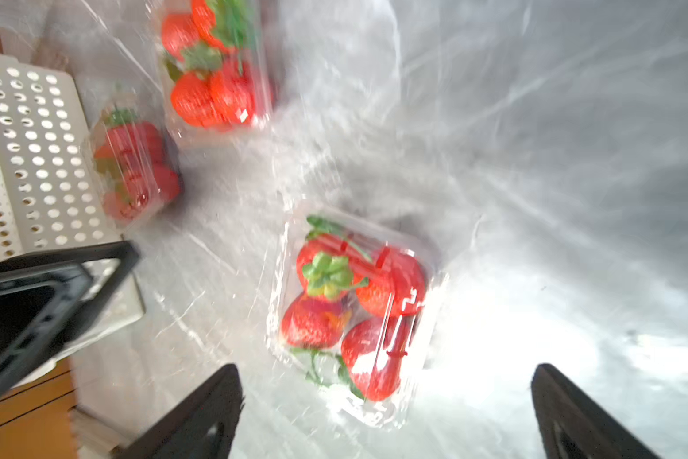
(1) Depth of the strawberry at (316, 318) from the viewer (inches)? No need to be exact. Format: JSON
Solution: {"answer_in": 7}
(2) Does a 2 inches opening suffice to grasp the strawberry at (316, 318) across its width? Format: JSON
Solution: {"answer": true}
